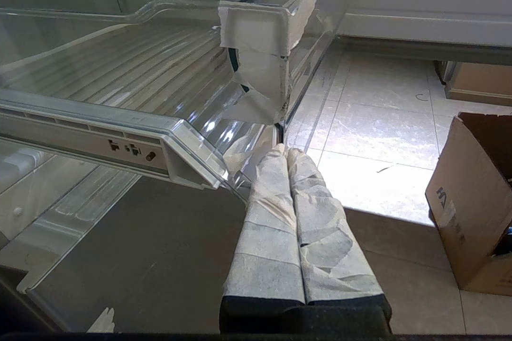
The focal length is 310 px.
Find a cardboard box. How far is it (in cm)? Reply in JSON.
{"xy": [500, 148], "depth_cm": 108.4}
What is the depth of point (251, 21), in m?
0.134
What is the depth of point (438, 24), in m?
0.475
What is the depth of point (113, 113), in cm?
21.8
